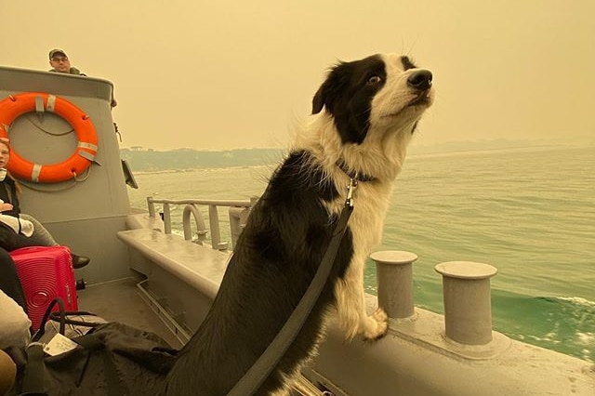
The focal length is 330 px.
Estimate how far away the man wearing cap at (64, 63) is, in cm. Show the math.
Endpoints: (49, 69), (86, 75)
True size ≈ 33.5 cm
Size in the image = √((86 − 49)² + (75 − 69)²) = 37 px
Depth = focal length × true size / size in the image = 330 × 33.5 / 37 = 298.8 cm
